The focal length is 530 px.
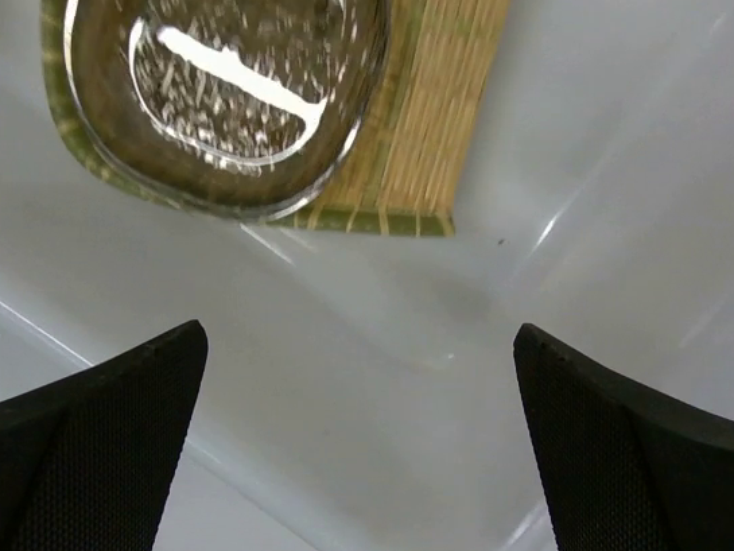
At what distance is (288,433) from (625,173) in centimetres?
20.1

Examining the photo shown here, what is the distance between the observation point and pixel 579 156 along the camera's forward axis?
25.9cm

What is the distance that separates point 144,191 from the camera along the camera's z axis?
25.8 centimetres

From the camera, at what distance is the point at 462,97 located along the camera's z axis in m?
0.23

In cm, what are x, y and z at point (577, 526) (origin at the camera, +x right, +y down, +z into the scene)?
(4.0, 4.8, 10.1)

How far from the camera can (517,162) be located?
0.868 feet

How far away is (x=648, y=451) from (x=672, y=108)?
9.01 inches

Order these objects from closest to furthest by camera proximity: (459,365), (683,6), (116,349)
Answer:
1. (116,349)
2. (683,6)
3. (459,365)

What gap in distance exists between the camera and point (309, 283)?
301 millimetres

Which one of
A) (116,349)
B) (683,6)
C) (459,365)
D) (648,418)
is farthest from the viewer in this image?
(459,365)

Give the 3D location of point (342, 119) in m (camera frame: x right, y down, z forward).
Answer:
(-0.011, -0.072, 0.243)

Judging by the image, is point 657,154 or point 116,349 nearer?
point 116,349

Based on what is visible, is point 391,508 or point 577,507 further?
point 391,508

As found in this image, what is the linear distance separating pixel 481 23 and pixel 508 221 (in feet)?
0.32

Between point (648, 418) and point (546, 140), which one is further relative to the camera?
point (546, 140)

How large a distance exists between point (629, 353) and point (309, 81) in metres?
0.22

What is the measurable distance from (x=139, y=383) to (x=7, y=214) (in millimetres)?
155

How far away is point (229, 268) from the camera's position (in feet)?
0.96

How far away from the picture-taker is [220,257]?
291mm

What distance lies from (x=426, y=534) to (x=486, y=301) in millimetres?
132

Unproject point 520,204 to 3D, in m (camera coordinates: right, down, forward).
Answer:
(0.079, -0.037, 0.270)

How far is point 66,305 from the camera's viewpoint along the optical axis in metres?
0.19

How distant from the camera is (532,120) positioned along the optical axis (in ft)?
0.85
